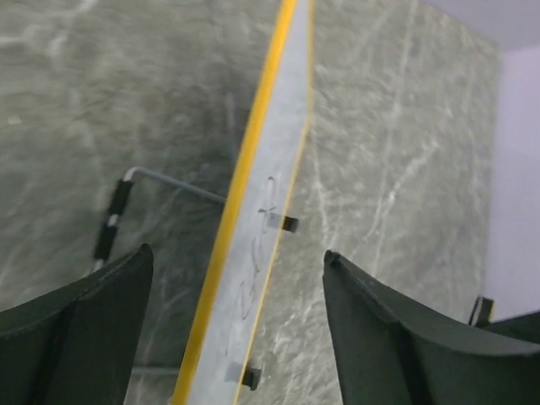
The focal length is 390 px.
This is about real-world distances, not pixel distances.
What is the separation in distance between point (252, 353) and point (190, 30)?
0.300m

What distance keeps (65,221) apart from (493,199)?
0.810m

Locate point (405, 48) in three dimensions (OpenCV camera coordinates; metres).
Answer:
(0.180, -0.206, 0.529)

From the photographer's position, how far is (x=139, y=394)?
301 mm

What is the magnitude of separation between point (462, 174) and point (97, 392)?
2.303 ft

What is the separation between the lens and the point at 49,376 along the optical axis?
2.89 inches

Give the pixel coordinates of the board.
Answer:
(259, 241)

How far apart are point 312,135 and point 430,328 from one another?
0.353 m

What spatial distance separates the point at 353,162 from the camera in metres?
0.469

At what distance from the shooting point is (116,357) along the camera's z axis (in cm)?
10.9

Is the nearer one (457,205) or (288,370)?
(288,370)

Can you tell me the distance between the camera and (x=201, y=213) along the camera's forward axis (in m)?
0.330

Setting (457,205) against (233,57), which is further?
(457,205)

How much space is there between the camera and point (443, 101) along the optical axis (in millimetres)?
615

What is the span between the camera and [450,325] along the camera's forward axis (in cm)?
8.1

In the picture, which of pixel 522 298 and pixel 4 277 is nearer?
pixel 4 277

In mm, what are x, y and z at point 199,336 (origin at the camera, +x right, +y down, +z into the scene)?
(-28, 53, 150)

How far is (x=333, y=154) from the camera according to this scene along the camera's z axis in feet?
1.456
